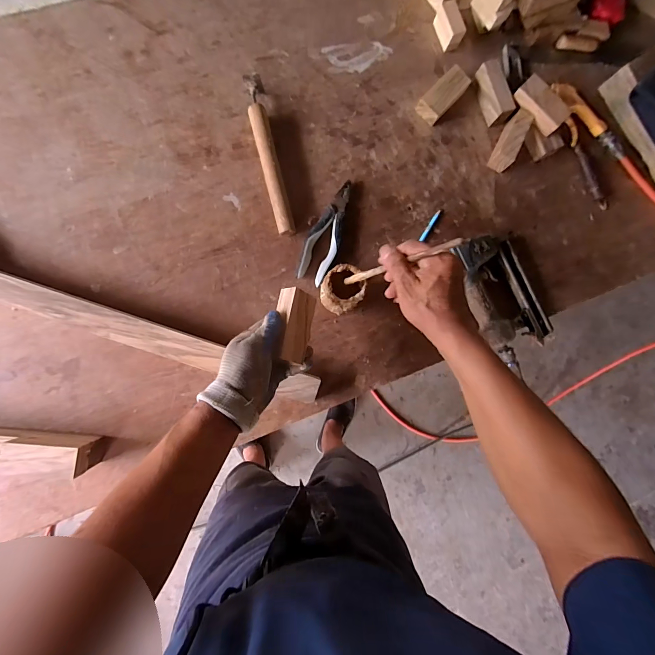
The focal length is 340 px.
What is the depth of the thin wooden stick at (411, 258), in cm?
43.4
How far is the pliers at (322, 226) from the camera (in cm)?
61.2
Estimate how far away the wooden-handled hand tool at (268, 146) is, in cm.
59.6
